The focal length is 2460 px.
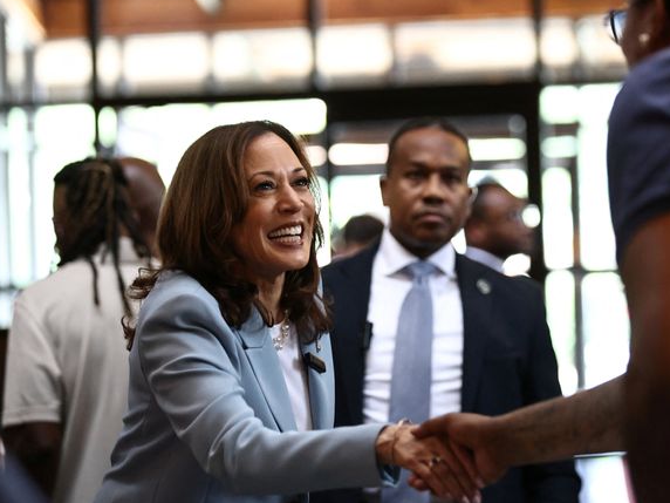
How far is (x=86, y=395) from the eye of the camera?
7.52 m

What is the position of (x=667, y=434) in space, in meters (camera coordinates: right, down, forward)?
(0.37, 0.21, 2.77)

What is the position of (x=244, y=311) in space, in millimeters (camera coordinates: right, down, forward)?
(-189, 124, 5130)

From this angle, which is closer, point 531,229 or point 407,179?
point 407,179

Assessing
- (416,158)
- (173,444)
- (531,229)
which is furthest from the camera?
(531,229)

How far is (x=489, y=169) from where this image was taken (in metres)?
14.2

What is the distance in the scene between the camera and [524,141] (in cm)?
1432

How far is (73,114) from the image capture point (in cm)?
1503

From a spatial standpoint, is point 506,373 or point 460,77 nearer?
point 506,373

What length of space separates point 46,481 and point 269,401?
9.61 ft

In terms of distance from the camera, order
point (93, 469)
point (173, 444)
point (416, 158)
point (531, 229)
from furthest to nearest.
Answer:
point (531, 229), point (416, 158), point (93, 469), point (173, 444)

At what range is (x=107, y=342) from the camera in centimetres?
754

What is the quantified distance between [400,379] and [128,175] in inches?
61.7

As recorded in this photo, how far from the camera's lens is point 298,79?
1475 centimetres

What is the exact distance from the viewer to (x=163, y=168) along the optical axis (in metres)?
14.4

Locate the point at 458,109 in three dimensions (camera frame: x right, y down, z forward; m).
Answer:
(0.72, -0.83, 14.32)

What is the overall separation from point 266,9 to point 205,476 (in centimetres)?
1021

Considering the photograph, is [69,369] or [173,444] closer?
[173,444]

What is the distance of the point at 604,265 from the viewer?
14200 mm

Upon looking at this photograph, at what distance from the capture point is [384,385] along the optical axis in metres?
7.49

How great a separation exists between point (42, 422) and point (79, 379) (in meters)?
0.18

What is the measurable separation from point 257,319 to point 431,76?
9344 millimetres

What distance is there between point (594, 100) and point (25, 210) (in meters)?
3.48
